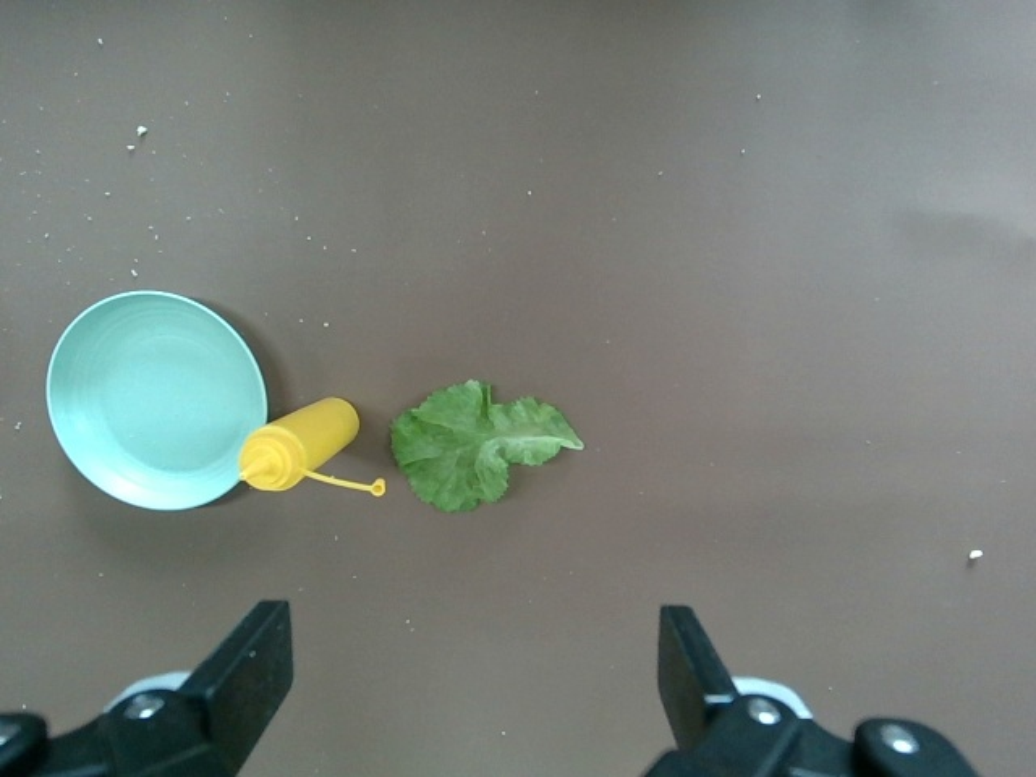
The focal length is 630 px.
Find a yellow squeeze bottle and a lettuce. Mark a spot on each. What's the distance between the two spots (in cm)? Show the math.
Yellow squeeze bottle: at (282, 454), depth ≈ 42.8 cm
Lettuce: at (458, 444), depth ≈ 56.4 cm
Offset in the image plane ≈ 10.7 cm
Depth offset = 56.4 - 42.8 = 13.6 cm
Distance = √(offset in the image plane² + depth offset²) = √(10.7² + 13.6²) = 17.3 cm
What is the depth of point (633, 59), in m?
0.523
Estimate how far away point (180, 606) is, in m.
0.610
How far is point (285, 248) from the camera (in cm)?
55.2
